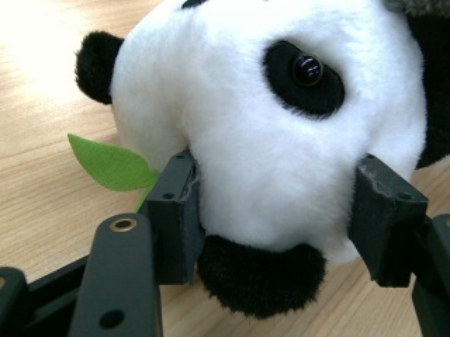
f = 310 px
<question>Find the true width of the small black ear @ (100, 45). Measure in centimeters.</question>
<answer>1.7 cm.</answer>
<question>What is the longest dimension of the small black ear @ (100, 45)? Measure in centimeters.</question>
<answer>2.9 cm.</answer>
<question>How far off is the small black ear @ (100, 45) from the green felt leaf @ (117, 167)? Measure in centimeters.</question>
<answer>5.5 cm.</answer>
